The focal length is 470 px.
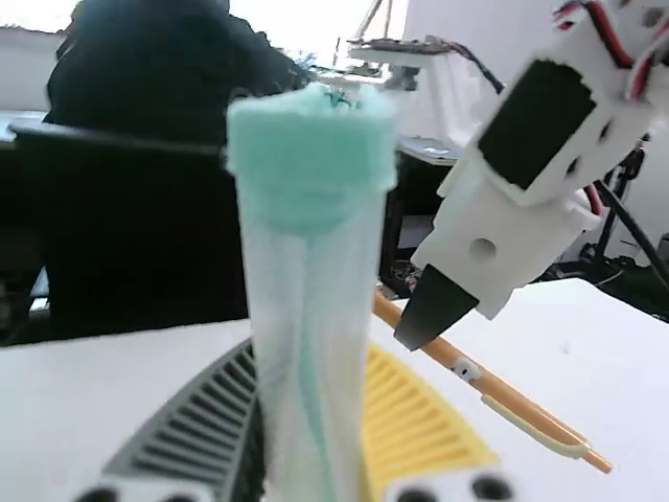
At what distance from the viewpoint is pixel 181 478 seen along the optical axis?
10.2 cm

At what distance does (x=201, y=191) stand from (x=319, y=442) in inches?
19.61

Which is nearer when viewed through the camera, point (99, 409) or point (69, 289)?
point (99, 409)

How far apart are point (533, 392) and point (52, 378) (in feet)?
1.501

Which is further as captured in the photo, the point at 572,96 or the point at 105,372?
the point at 105,372

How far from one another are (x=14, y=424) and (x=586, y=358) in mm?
567

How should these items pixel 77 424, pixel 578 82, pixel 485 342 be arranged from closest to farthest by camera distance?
pixel 578 82 < pixel 77 424 < pixel 485 342

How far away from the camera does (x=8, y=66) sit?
1.873 meters

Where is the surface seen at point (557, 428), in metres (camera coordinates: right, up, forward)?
(0.093, -0.074, 0.198)

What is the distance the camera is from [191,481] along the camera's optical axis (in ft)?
0.335

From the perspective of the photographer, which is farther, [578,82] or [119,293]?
[119,293]

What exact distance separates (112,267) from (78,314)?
0.098 metres

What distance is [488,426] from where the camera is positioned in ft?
1.351

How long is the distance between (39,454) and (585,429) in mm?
447

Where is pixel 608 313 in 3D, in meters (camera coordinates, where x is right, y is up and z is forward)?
(0.376, -0.086, 0.650)

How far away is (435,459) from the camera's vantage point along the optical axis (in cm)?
11.3

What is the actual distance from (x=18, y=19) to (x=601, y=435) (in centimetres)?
230.7

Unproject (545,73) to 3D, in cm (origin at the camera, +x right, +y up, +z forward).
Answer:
(6.3, 5.3, 14.3)

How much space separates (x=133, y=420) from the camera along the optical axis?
0.391m

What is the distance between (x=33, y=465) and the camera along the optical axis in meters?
0.345

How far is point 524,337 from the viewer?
56.8 centimetres

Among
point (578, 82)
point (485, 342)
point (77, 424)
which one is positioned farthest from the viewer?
point (485, 342)

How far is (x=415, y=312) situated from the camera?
189 millimetres
